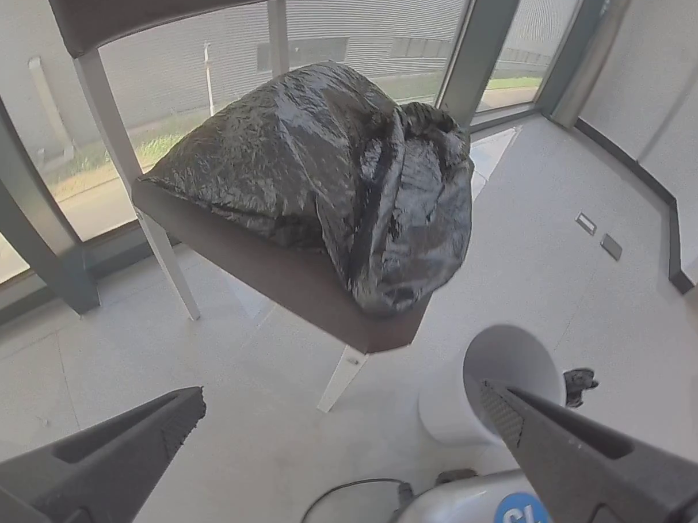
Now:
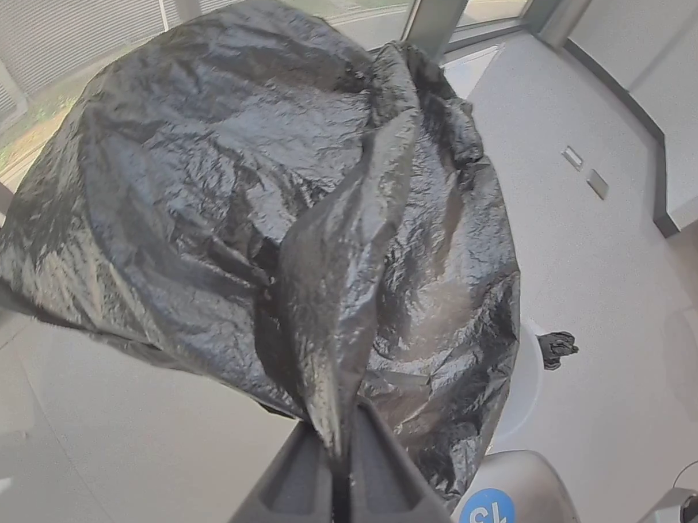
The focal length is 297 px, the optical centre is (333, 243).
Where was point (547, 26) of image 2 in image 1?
[558, 107]
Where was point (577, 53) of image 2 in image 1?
[587, 130]
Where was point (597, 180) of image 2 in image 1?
[610, 243]
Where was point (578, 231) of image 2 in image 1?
[594, 288]
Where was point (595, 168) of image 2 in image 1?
[608, 233]
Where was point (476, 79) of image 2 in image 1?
[496, 160]
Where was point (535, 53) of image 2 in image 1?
[549, 133]
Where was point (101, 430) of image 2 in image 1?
hidden
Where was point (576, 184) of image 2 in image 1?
[590, 247]
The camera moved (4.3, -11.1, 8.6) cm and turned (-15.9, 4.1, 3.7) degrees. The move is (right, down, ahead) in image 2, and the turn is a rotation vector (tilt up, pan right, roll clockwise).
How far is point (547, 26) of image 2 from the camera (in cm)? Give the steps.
Same point in image 1: (558, 107)
Lens distortion: too large to triangulate
Depth by eye: about 153.5 cm
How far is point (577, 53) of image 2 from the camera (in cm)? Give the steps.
Same point in image 1: (587, 130)
Lens distortion: too large to triangulate
Depth by eye: about 166.9 cm
